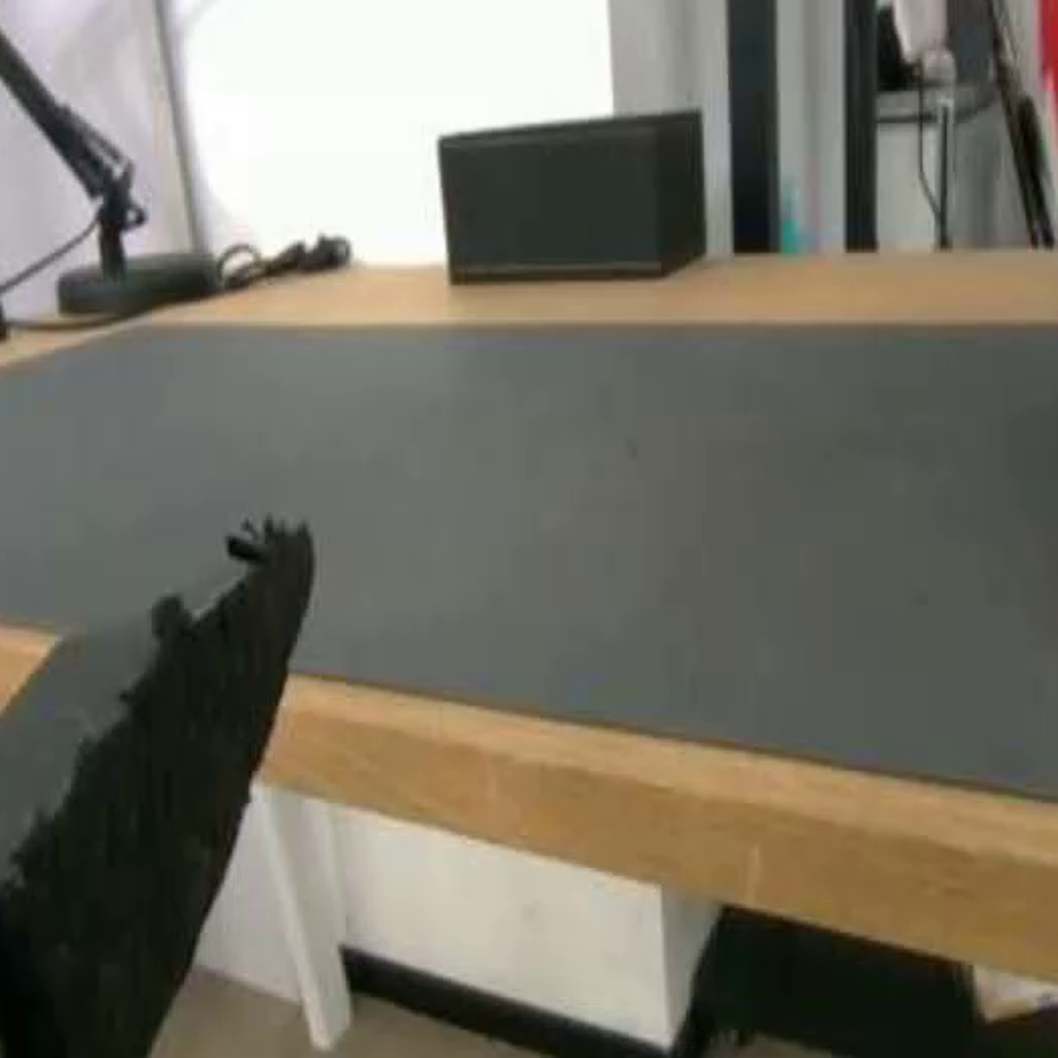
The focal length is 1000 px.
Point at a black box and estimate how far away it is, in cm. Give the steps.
Location: (573, 201)
Opposite edges: (444, 213), (702, 191)
Apparent size = sqrt((702 - 444)**2 + (213 - 191)**2) = 259 px
True size ~ 22.4 cm
Distance from the camera = focal length * true size / apparent size = 1000 * 22.4 / 259 = 86.5 cm
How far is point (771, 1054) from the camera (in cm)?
125.6
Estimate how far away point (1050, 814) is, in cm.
22.1
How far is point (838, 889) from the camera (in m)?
0.24
